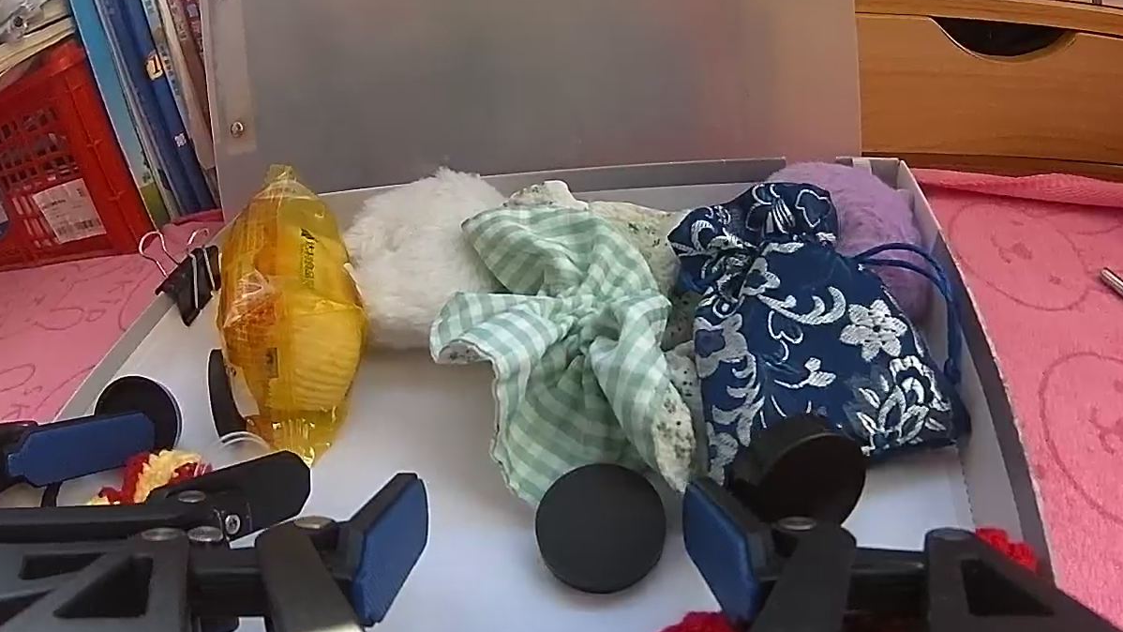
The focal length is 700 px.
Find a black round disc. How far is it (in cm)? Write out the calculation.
Location: (598, 522)
Opposite edges: (535, 528), (665, 528)
Size in the image = 665 - 535 = 130 px
Real size ≈ 3.3 cm
Distance = focal length * real size / size in the image = 700 * 3.3 / 130 = 17.8 cm
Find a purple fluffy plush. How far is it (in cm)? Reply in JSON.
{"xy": [875, 214], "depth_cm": 21.7}
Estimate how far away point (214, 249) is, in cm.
28.9
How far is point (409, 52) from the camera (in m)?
0.305
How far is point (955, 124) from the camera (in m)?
0.289
